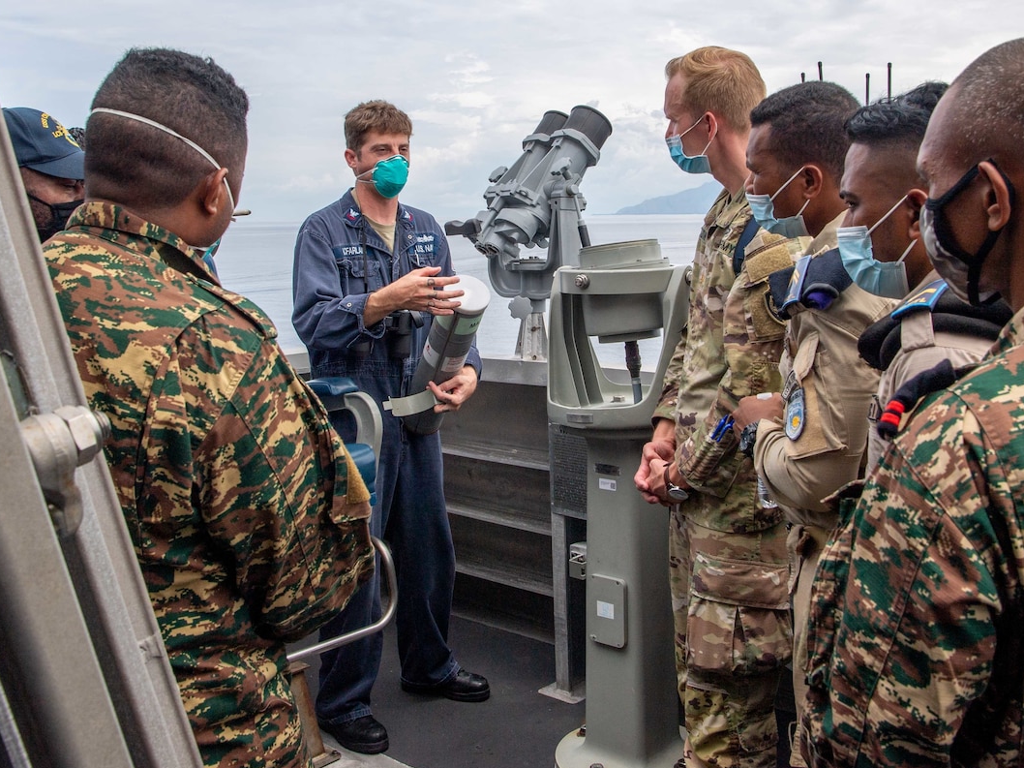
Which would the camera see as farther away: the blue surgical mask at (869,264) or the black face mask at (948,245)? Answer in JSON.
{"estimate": "blue surgical mask"}
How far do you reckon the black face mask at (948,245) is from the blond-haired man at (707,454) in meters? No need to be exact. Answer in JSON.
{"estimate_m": 0.8}
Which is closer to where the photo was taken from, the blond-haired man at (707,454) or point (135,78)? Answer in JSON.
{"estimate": "point (135,78)"}
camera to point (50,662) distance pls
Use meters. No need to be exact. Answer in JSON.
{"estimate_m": 0.9}
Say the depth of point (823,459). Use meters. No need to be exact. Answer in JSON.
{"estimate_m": 1.6}
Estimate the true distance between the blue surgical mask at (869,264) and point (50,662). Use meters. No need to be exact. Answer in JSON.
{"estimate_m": 1.1}
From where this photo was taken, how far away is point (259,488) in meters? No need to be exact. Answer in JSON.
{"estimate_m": 1.4}
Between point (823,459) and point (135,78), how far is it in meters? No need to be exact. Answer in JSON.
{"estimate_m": 1.0}
